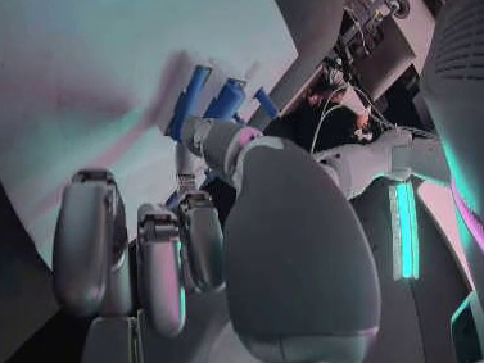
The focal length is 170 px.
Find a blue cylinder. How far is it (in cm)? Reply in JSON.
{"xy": [230, 96], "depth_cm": 13.9}
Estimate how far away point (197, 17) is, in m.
0.085
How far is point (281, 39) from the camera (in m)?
0.185
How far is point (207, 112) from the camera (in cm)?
14.9
